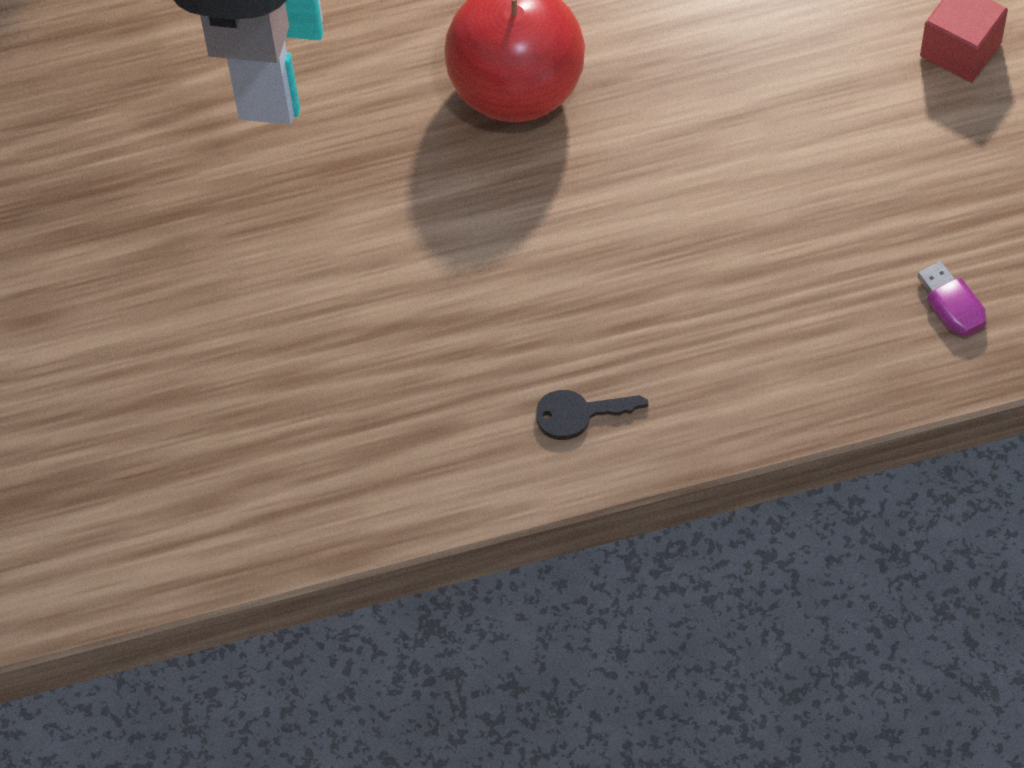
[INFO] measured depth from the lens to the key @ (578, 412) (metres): 1.51
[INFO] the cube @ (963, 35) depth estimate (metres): 1.58
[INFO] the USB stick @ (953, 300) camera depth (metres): 1.53
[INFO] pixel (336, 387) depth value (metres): 1.52
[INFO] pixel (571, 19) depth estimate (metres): 1.57
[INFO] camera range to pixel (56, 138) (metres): 1.59
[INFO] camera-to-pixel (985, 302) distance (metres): 1.54
